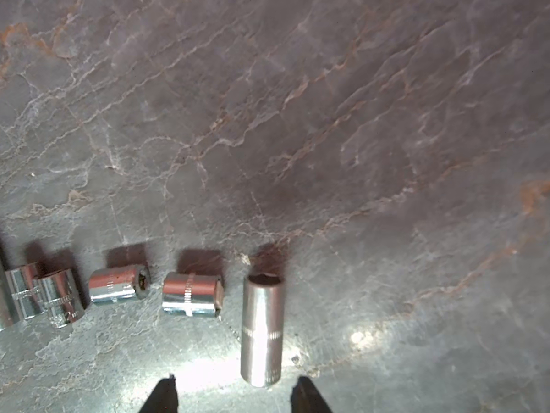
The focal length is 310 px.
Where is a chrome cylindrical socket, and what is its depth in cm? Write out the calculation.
Position in the image: (264, 287)
Opposite edges: (242, 329), (283, 331)
Apparent span = sqrt((283 - 242)^2 + (331 - 329)^2) = 41 px
Real span: about 1.9 cm
Depth = focal length * real span / apparent span = 310 * 1.9 / 41 = 14.4 cm
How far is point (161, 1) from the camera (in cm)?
14.6
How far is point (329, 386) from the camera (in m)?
0.159
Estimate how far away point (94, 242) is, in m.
0.167
